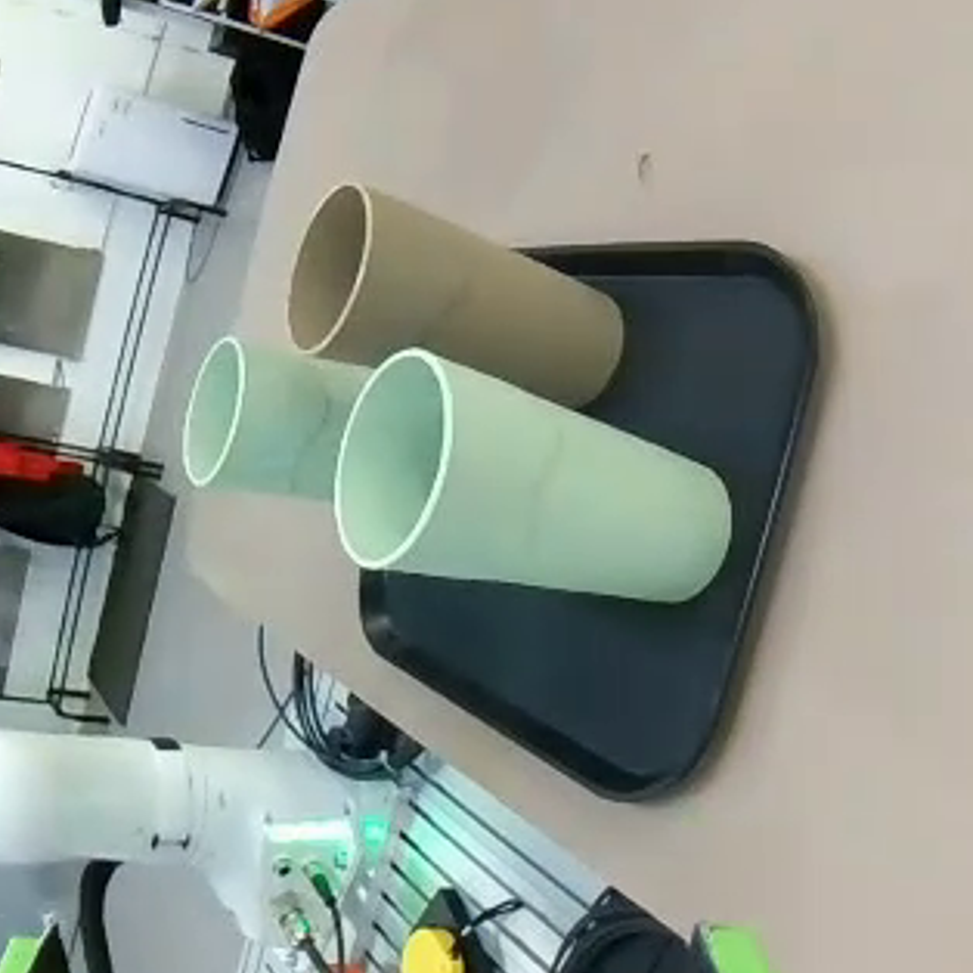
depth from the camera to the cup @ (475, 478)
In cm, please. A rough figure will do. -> 40 cm
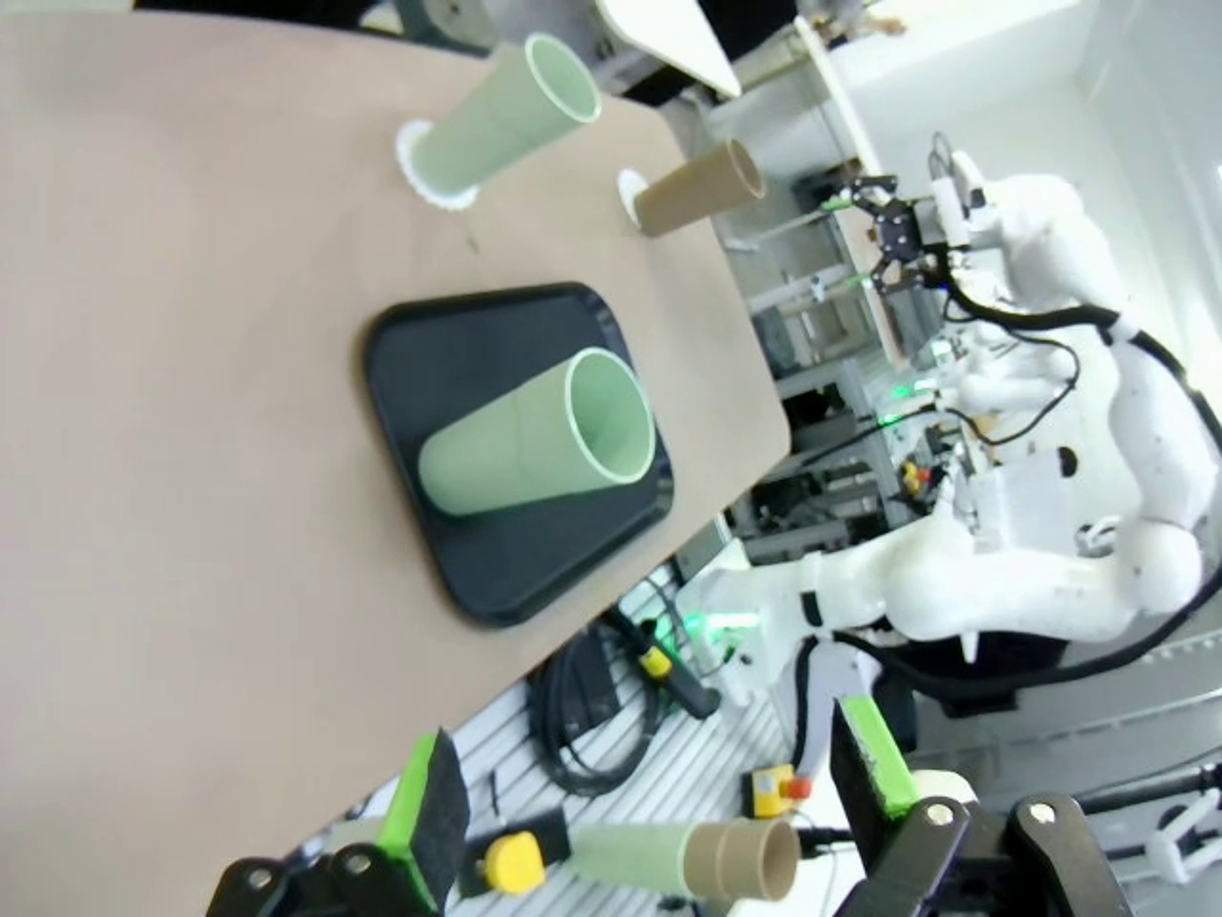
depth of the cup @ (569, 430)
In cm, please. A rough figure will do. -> 39 cm
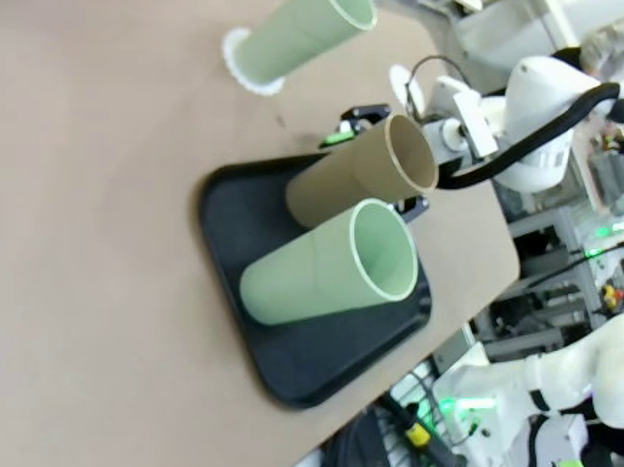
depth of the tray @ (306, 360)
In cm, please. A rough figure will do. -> 55 cm
